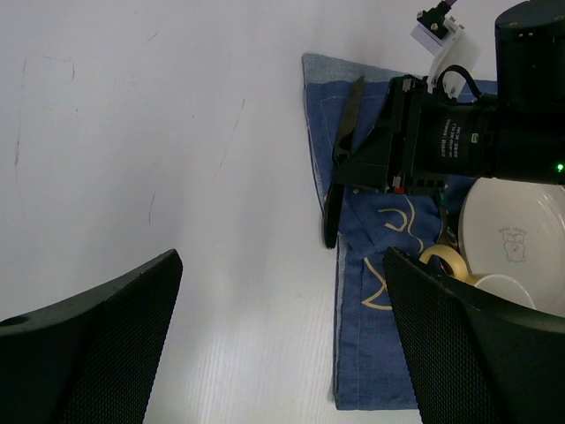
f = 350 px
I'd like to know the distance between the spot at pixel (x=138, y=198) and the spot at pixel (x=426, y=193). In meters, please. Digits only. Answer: 0.261
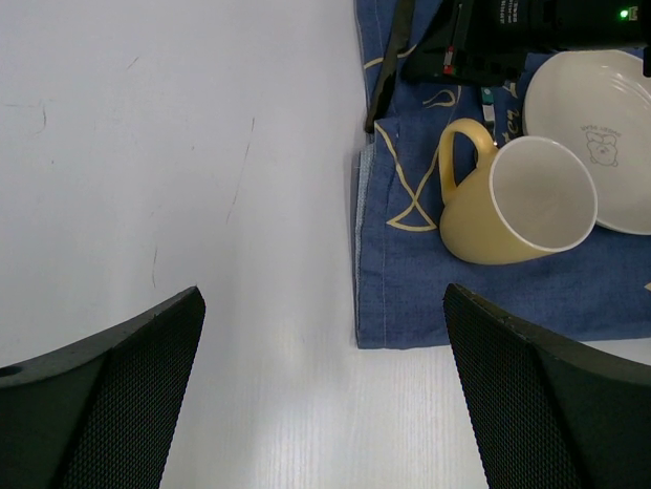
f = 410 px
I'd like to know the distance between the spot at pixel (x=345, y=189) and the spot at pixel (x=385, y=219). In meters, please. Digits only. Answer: 0.044
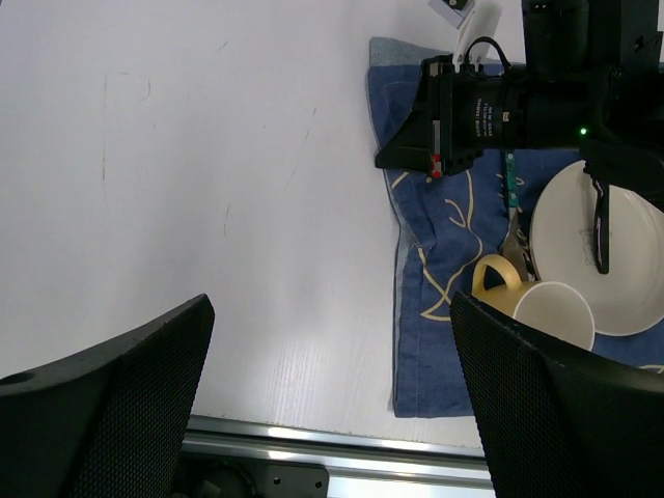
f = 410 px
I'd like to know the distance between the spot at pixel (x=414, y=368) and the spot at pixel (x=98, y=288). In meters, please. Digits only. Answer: 0.320
